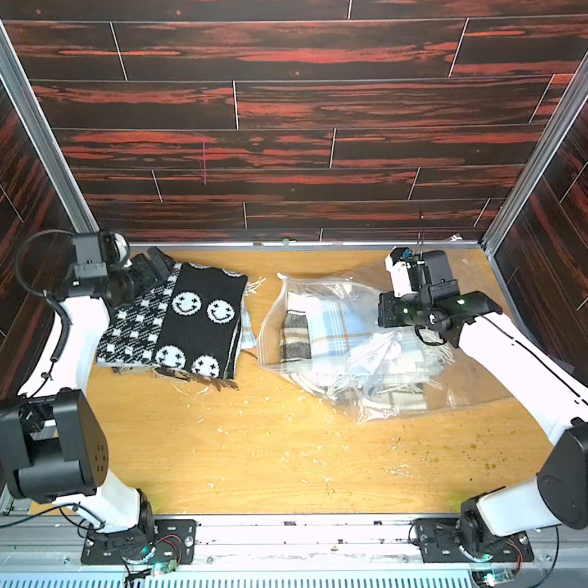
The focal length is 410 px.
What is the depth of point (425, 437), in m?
0.880
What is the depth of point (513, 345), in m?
0.526
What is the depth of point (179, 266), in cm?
101.2
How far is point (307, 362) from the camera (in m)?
0.922
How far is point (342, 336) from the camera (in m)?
0.975
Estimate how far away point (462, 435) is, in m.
0.882
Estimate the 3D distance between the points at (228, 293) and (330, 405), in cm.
35.3
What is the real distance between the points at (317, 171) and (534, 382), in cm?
70.4
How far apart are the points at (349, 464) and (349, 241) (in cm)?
66.3
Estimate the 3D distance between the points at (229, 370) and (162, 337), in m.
0.165
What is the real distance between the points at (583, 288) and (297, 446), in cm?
69.7
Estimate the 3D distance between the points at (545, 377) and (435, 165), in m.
0.688
